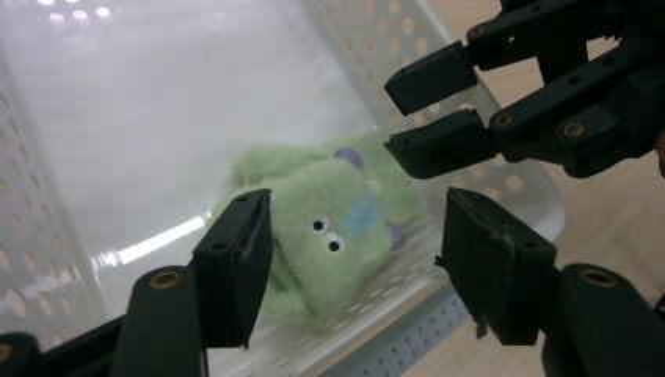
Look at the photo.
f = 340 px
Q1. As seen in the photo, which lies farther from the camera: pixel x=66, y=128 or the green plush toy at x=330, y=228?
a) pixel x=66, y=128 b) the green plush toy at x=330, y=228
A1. a

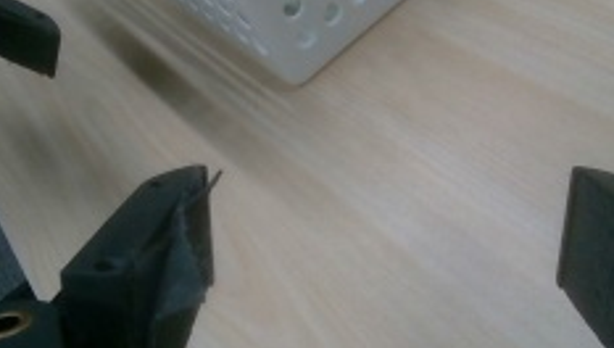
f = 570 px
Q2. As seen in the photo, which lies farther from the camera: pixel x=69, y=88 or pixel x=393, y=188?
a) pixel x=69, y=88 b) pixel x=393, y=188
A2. a

